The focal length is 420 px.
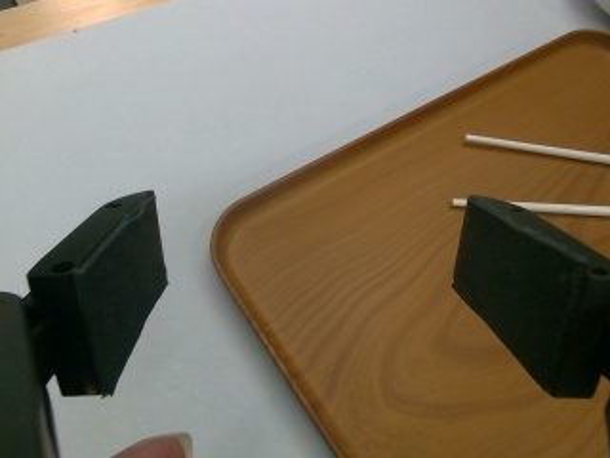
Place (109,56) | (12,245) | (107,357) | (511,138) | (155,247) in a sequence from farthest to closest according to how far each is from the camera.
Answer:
(109,56) > (511,138) > (12,245) > (155,247) > (107,357)

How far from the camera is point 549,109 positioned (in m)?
0.310

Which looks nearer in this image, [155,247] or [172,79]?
[155,247]

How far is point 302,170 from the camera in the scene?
0.252 meters

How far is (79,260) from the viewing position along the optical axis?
7.3cm

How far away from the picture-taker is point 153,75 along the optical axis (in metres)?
0.306

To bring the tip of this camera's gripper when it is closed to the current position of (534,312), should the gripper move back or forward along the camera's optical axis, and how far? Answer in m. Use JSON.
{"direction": "back", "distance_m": 0.023}

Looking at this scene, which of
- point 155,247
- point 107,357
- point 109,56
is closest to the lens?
point 107,357

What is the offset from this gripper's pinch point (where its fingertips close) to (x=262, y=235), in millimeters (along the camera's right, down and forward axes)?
(-23, 8, 128)

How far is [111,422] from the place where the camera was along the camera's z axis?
0.180 metres

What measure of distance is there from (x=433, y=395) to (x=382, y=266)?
70mm

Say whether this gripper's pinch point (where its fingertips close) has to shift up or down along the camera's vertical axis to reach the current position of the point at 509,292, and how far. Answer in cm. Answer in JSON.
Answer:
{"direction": "down", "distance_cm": 1.8}

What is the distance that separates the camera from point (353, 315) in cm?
21.5

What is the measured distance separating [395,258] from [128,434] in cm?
15.9

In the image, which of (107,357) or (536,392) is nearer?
(107,357)

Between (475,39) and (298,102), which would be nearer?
(298,102)

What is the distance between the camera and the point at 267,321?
0.686 feet

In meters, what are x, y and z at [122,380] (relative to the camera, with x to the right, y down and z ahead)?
(-0.086, 0.071, 0.189)

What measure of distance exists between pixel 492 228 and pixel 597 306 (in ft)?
0.088

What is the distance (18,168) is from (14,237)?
0.053m

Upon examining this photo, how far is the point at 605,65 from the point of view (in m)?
0.343

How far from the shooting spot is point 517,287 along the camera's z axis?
0.089m

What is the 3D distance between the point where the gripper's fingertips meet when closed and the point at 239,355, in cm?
11.8

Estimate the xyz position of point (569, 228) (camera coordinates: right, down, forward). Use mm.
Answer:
(157, -1, 254)

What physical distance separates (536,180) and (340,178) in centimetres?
12.7

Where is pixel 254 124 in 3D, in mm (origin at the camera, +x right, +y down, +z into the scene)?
(-35, -72, 285)

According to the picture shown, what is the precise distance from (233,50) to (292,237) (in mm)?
181
